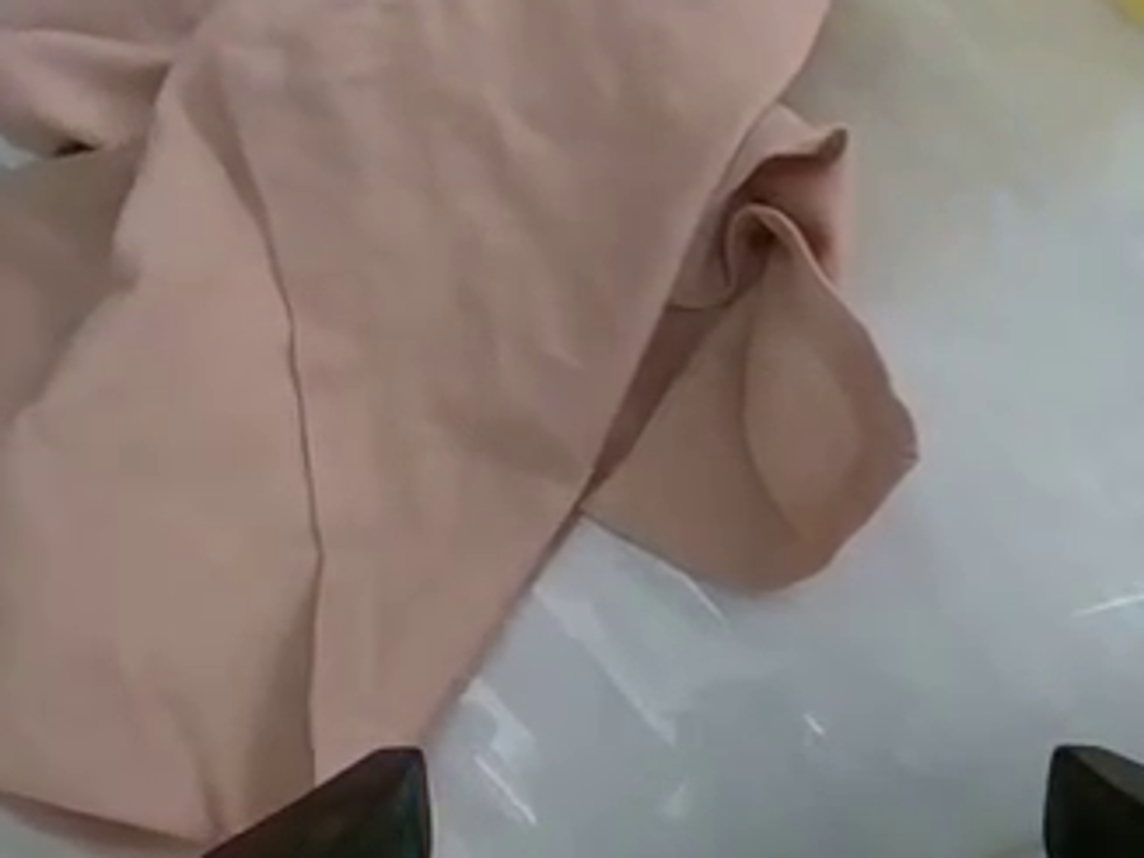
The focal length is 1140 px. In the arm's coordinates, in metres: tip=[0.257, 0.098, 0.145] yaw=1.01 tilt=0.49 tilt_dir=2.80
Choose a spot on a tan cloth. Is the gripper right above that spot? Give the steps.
Tan cloth: at (113, 460)
Going straight down, the gripper lands at: (769, 760)
Gap right in the picture ≈ -0.138 m
Gap up in the picture ≈ 0.064 m
Picture right, in the arm's axes = (cos(yaw), sin(yaw)) = (cos(1.01), sin(1.01)) = (0.532, 0.847)
Picture up, in the arm's axes = (-sin(yaw), cos(yaw)) = (-0.847, 0.532)
Move = gap right × picture right + gap up × picture up = -0.138 × (0.532, 0.847) + 0.064 × (-0.847, 0.532) = (-0.128, -0.083) m
Goal = tip + move = (0.257, 0.098) + (-0.128, -0.083) = (0.129, 0.015) m
Distance to move = √((-0.128)² + (-0.083)²) = 0.153 m
Lined up (within 0.02 m)? 0.153 ≥ 0.02, so no
